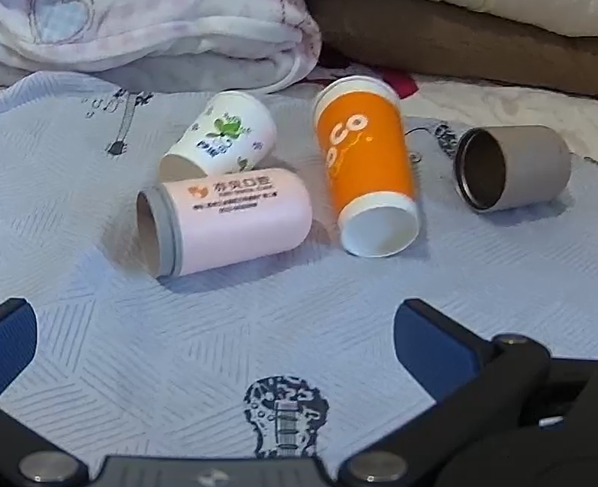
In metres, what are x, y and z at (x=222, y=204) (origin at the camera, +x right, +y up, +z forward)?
(-0.049, 0.025, 0.357)

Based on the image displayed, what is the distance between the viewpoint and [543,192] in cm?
49.4

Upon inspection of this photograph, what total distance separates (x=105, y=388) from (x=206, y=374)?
0.061m

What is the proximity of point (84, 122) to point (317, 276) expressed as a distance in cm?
26.0

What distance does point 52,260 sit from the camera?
0.356 meters

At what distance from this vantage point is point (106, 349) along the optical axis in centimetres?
32.1

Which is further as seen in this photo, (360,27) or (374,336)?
(360,27)

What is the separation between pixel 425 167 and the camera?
54.1 centimetres

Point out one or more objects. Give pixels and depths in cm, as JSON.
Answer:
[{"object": "small white cup", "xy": [220, 143], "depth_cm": 41.1}, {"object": "orange cup", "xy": [367, 167], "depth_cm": 41.3}, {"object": "pink cup", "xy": [224, 221], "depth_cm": 35.5}, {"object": "grey cup", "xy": [511, 167], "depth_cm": 46.0}, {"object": "pale blue cloth", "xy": [52, 251], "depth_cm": 36.3}]

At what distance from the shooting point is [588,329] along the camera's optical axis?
42.2 centimetres

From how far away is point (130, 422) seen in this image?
29.1 cm

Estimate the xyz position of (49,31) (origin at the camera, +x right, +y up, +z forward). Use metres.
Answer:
(-0.248, 0.211, 0.494)

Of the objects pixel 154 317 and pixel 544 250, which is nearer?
pixel 154 317

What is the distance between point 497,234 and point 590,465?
45.0 centimetres

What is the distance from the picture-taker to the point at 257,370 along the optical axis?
338mm

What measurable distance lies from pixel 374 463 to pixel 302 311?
314mm

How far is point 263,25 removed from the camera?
539 mm
